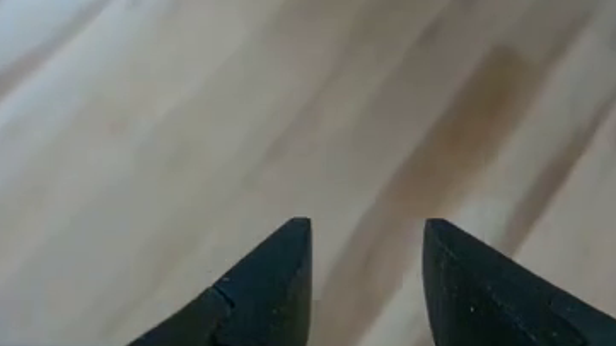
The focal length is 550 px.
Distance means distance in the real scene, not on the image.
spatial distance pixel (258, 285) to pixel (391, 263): 263 millimeters.
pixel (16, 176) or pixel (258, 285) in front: Pixel (258, 285).
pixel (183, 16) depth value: 375 millimeters.
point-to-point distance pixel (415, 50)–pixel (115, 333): 257 millimeters.
